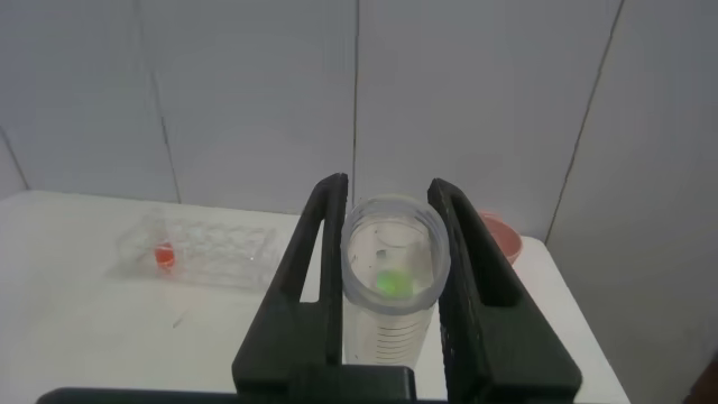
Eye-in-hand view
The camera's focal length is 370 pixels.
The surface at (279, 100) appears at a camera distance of 69 cm.
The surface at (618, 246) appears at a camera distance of 71 cm.
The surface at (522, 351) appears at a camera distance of 7 cm.
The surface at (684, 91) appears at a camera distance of 58 cm.
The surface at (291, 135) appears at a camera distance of 71 cm.
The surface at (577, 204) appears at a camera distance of 69 cm.
